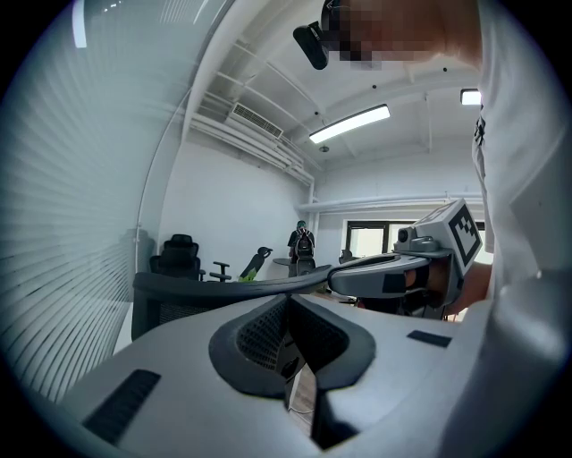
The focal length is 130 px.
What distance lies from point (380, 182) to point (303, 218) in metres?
1.96

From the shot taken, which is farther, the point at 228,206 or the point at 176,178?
the point at 228,206

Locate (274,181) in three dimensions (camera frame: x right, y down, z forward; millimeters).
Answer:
(-257, -1032, 2810)

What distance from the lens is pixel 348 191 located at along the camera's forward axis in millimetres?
2778

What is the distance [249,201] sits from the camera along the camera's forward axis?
2424mm

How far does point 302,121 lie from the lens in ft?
6.30

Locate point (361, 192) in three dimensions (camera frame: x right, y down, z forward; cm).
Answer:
(157.0, -76.0, 257.4)

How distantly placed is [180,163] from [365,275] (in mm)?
2430

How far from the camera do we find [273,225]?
277.9cm

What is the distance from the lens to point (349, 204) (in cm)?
258.5

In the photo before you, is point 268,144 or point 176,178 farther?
point 268,144

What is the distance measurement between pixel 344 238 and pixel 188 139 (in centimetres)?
353.5

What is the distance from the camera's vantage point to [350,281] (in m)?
0.12

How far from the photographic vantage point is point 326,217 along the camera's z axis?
3211mm

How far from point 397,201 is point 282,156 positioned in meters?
2.29

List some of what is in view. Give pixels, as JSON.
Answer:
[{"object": "strip light", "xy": [349, 123]}]

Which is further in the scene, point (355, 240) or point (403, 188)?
point (355, 240)

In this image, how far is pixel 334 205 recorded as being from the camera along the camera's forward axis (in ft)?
9.10
